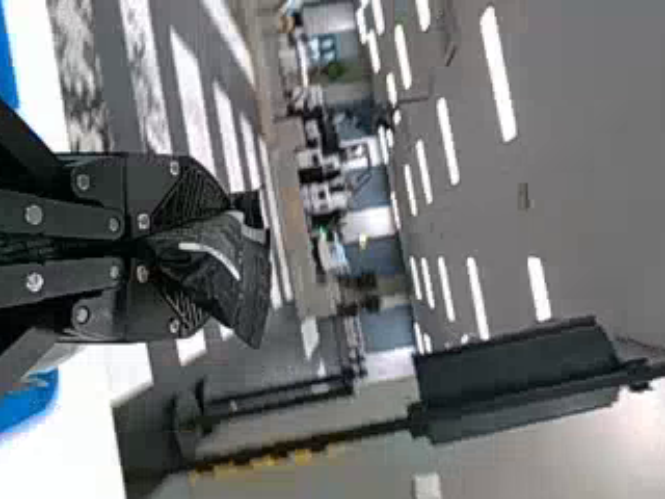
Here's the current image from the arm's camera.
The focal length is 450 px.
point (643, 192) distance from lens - 8ft
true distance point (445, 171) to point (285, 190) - 8ft
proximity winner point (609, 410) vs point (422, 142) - point (609, 410)
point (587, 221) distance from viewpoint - 10ft
